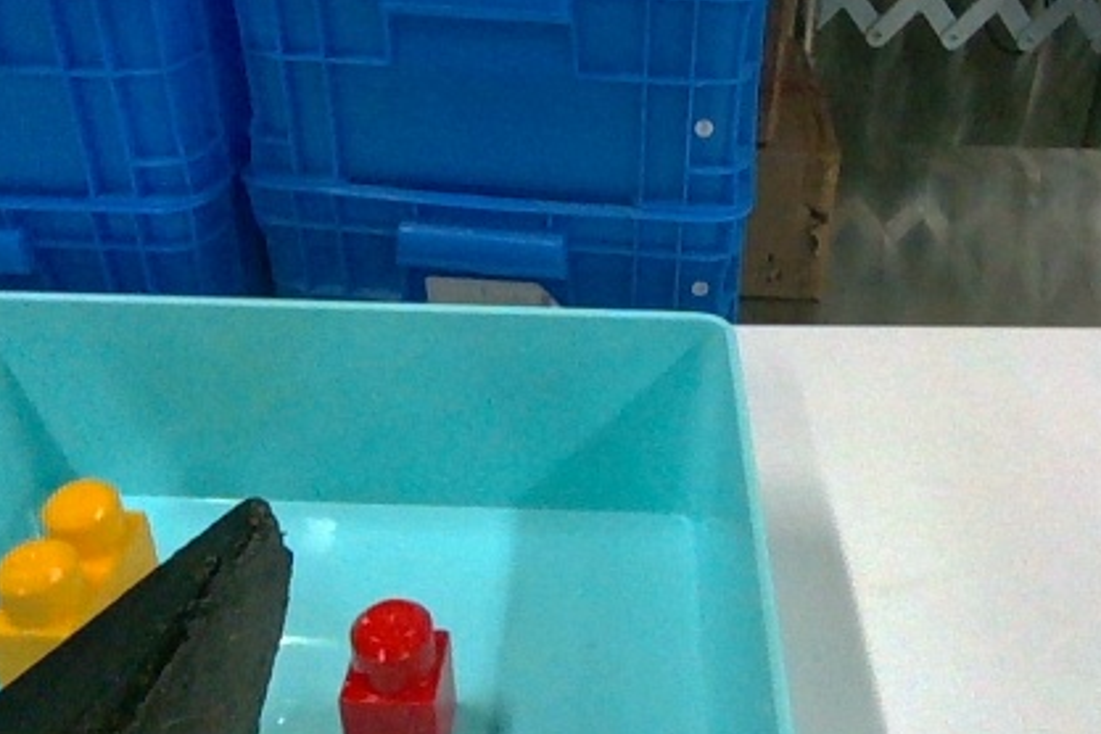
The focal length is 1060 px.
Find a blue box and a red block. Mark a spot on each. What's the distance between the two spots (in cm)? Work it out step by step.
Blue box: at (532, 67), depth ≈ 60.6 cm
Red block: at (394, 695), depth ≈ 33.4 cm
Difference across the image ≈ 25.0 cm
Depth difference = 60.6 - 33.4 = 27.2 cm
Distance = √(difference across the image² + depth difference²) = √(25.0² + 27.2²) = 36.9 cm
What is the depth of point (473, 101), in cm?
62.1
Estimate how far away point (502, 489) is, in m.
0.460
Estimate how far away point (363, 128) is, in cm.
63.5
